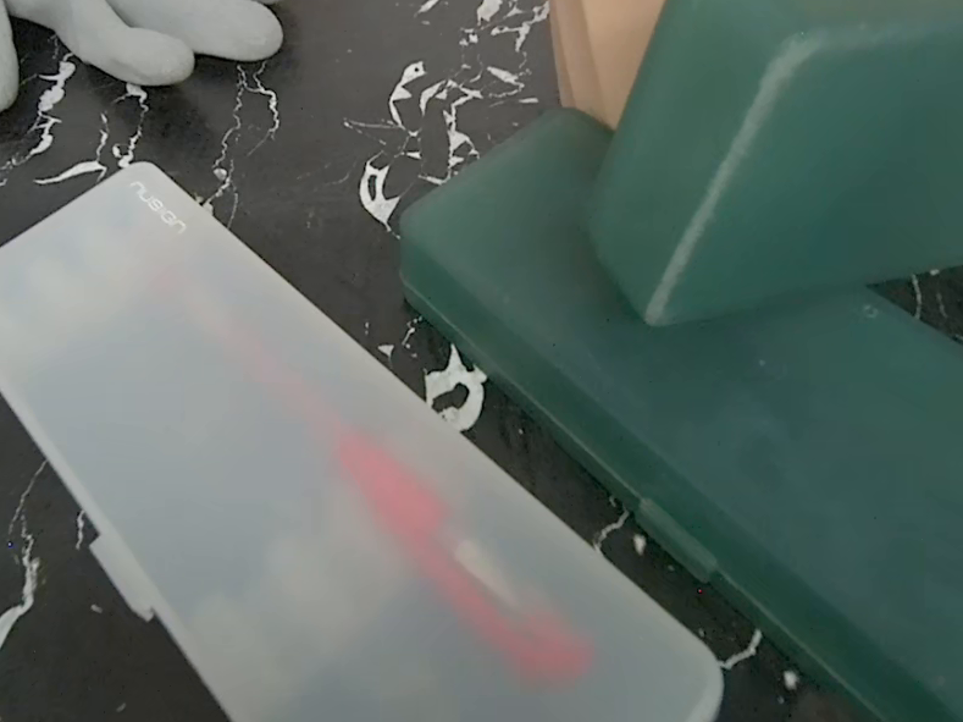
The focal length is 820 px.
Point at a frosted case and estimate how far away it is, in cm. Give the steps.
Pixel: (327, 563)
Edges: (197, 674), (486, 457)
Size in pixels = √((486 - 197)² + (674 - 457)²) = 361 px
Real size ≈ 6.8 cm
Depth = focal length × real size / size in pixels = 820 × 6.8 / 361 = 15.4 cm
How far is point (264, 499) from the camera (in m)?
0.173
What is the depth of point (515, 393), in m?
0.204
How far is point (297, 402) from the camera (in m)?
0.188
